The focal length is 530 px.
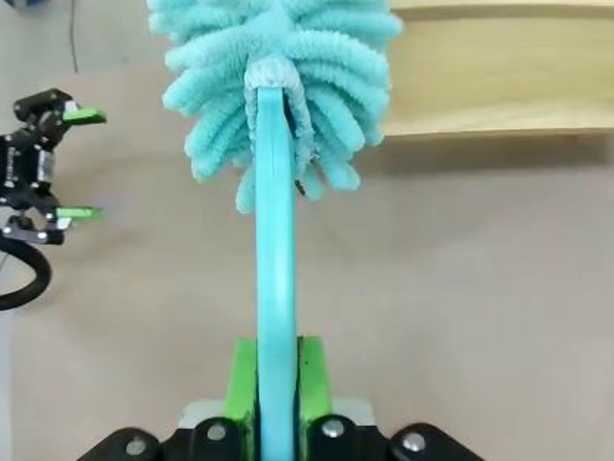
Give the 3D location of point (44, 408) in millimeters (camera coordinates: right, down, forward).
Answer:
(-336, 237, 607)

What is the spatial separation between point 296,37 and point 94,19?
200.5 cm

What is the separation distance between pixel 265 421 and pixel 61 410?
601mm

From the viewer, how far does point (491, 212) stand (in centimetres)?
56.8

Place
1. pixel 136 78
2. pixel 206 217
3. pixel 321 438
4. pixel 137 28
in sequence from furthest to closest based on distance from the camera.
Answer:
pixel 137 28, pixel 136 78, pixel 206 217, pixel 321 438

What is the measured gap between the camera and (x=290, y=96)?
0.124 metres

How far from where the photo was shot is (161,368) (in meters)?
0.594

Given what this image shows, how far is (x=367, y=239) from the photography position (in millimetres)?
585

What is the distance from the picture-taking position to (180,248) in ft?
2.031

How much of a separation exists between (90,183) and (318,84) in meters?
0.600

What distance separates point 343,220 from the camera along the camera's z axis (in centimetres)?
59.3

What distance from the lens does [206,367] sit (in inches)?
23.08

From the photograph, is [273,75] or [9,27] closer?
[273,75]

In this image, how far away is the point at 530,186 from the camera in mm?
566

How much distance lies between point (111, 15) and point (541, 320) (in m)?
1.832

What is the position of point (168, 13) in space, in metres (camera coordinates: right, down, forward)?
(-0.036, -0.058, 0.130)

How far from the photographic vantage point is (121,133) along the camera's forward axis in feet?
2.179

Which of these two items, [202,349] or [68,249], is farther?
[68,249]

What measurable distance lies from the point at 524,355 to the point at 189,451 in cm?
51.3

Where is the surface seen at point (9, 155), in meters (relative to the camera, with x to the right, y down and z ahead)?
(-0.290, -0.073, 0.460)

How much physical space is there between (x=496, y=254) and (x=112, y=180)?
1.565ft

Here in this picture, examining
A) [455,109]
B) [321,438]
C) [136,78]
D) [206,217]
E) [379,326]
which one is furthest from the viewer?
[136,78]

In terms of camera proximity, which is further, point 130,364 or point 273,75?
point 130,364
